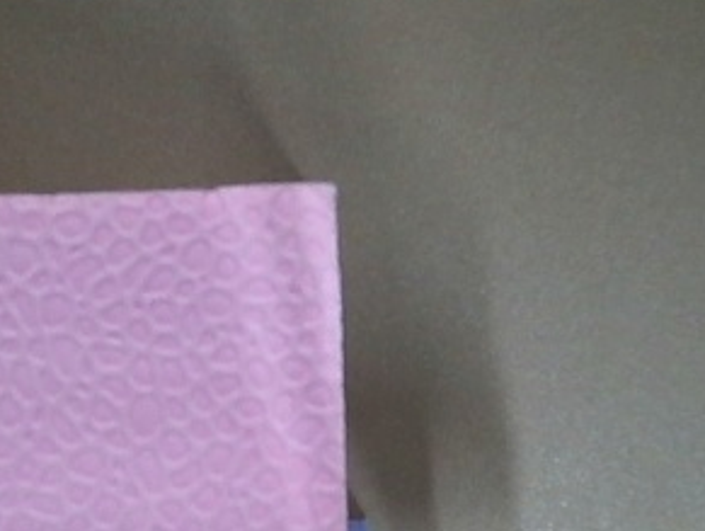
- Need the closer of the surface at [81, 461] and the surface at [415, 129] to the camera.
= surface at [81, 461]
- how far away is the surface at [703, 430] from the camera in this shot
Give it in inches.
= 7
- Would you say the surface at [454, 209] lies more than 4 inches from where the camera is?
= yep
- How long would a straight line from the surface at [415, 129] to the surface at [703, 430] be (inches)?
= 3
- Where along the depth axis is the surface at [434, 90], counting from the camera (inches)?
= 7
- is the surface at [560, 23] further away than 3 inches from cam
= yep
